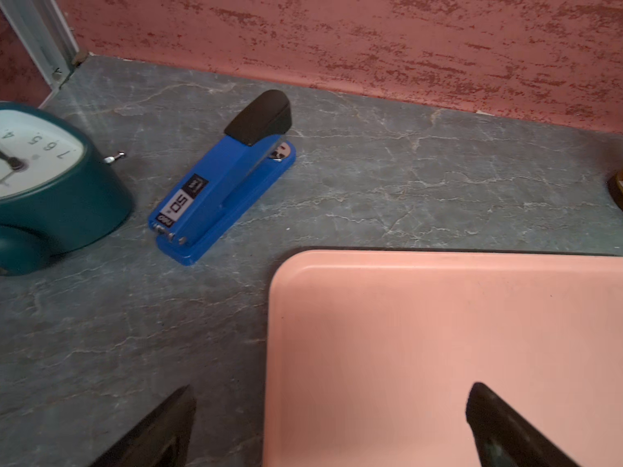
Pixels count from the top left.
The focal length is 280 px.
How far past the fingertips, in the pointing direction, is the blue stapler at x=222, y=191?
139mm or so.
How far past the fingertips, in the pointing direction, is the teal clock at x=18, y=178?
101mm or so.
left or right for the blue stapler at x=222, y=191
From what I can see, left.
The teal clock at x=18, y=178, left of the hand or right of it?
Left!
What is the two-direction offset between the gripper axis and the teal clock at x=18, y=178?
Go 181mm left and 47mm up.
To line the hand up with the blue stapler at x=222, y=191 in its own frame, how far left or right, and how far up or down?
Move 78mm left and 28mm up.
